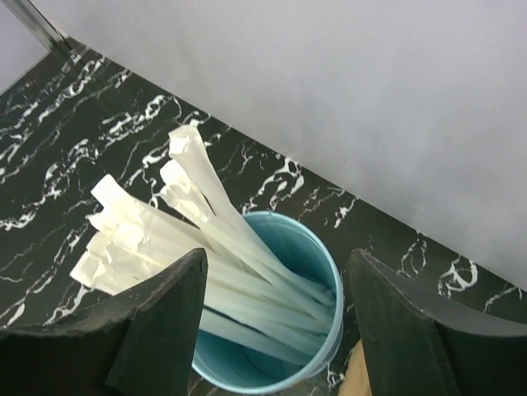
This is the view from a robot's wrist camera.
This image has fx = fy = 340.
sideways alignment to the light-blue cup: 0.6 cm left
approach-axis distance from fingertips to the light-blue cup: 0.6 cm
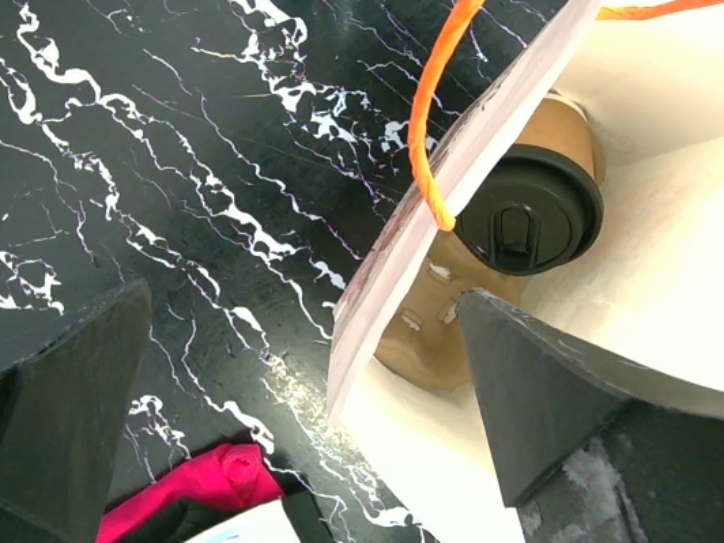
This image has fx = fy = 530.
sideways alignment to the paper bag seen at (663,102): 19.4 cm right
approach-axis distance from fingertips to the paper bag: 16.1 cm
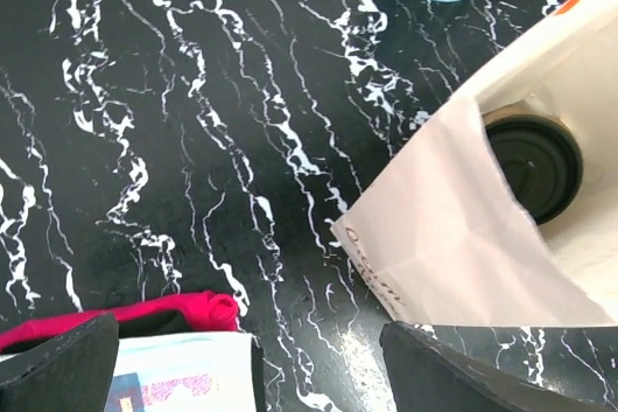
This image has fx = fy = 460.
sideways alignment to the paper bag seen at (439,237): 10.1 cm right
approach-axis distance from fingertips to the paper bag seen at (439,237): 9.4 cm
